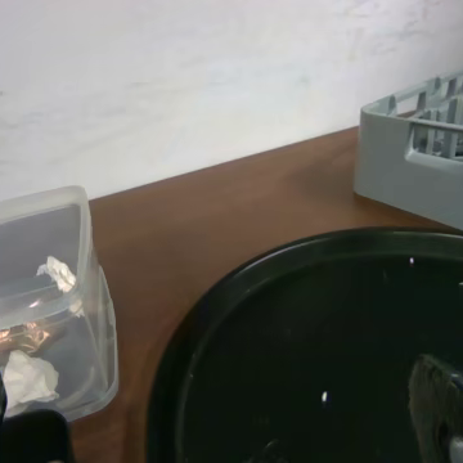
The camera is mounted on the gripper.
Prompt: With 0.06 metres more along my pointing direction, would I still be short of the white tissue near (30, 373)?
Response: Yes

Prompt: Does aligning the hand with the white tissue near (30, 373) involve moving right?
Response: No

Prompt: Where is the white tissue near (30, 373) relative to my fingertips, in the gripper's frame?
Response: Left by 0.124 metres, down by 0.142 metres, forward by 0.145 metres

